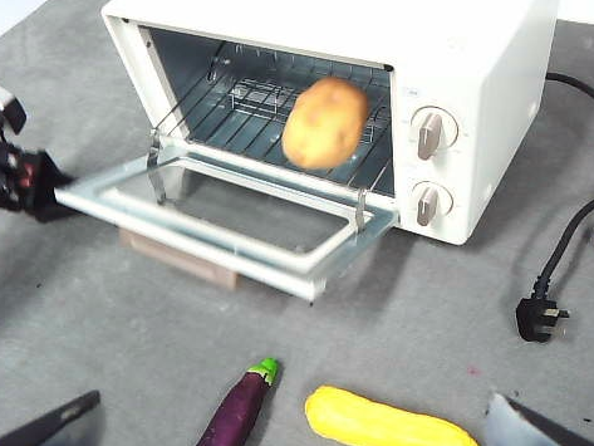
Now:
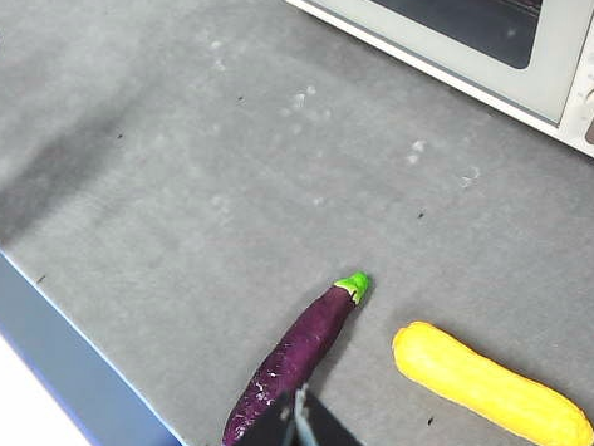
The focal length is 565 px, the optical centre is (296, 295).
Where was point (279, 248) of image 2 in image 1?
[195, 352]
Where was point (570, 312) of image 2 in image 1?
[442, 357]
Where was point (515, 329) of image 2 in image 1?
[403, 380]
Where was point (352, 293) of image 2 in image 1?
[263, 375]
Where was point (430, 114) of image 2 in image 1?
[304, 226]
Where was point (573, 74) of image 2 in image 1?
[397, 178]
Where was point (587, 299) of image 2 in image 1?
[453, 345]
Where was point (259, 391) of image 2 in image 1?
out of view
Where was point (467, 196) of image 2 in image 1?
[345, 283]
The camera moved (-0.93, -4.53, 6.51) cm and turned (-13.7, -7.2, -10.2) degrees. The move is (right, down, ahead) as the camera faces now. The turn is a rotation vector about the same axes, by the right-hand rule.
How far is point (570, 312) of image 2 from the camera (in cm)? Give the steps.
In image 1: (442, 357)
Lens distortion: small
With the camera's turn undone = (442, 357) rotated by (13.7, 7.2, 10.2) degrees = (518, 254)
Disparity in y = 254 - 312 = -58 px
Pixels from centre = 254 - 295 = -41 px
Depth = (focal length × move down - pixels from centre × move ahead) / disparity = (565 × (-4.53) - (-41) × 6.51) / (-58) = (-2559.45 - (-266.91)) / (-58) = -2292.54 / (-58) = 39.5 cm
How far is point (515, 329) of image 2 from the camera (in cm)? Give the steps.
In image 1: (403, 380)
Lens distortion: small
With the camera's turn undone = (403, 380) rotated by (13.7, 7.2, 10.2) degrees = (472, 270)
Disparity in y = 270 - 329 = -59 px
Pixels from centre = 270 - 295 = -25 px
Depth = (focal length × move down - pixels from centre × move ahead) / disparity = (565 × (-4.53) - (-25) × 6.51) / (-59) = (-2559.45 - (-162.75)) / (-59) = -2396.7 / (-59) = 40.6 cm
